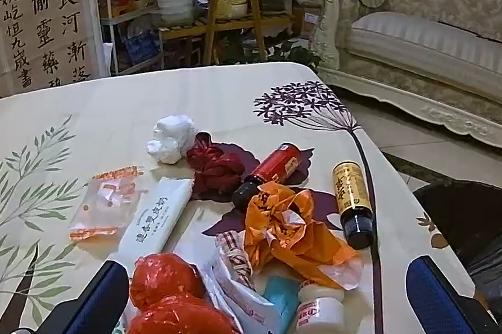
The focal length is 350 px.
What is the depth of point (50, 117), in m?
0.371
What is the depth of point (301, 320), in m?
0.165
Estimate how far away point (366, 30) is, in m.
1.481
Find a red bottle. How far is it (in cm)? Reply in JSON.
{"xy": [282, 163], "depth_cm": 27.0}
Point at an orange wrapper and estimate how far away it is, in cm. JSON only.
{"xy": [282, 231], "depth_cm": 18.2}
